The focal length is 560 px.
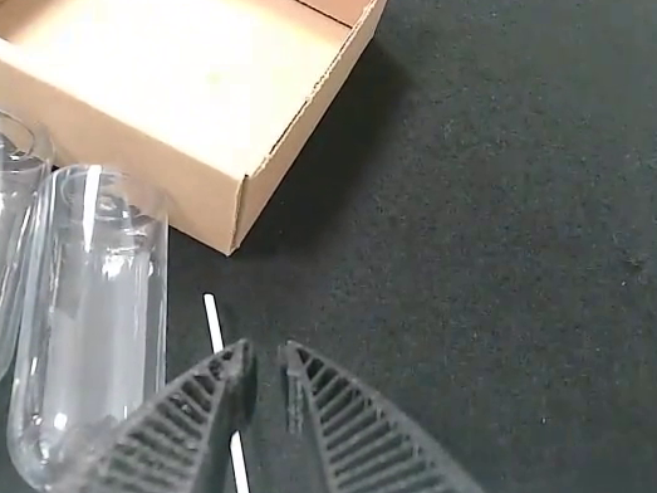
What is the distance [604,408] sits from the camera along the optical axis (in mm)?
230

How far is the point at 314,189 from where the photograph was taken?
248 mm

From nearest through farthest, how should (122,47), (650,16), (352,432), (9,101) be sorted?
(352,432) → (9,101) → (122,47) → (650,16)

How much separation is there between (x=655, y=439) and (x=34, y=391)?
0.230m

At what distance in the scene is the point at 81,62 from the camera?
0.826 feet

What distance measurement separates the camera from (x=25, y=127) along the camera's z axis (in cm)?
19.8

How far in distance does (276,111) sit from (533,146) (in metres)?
0.128

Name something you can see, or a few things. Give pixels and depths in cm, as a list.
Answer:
- thin white tube (241, 488): 18.8 cm

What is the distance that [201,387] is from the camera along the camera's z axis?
0.355ft

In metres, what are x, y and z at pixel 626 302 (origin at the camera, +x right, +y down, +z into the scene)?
(0.133, 0.025, 0.256)

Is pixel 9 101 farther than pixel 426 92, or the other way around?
pixel 426 92

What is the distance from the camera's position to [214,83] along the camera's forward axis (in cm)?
26.2

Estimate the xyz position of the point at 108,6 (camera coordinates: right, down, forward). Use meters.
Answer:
(-0.103, -0.112, 0.268)

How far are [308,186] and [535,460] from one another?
142 millimetres

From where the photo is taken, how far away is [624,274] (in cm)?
26.2

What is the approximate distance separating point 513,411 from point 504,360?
0.81 inches

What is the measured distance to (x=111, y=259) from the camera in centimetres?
18.9
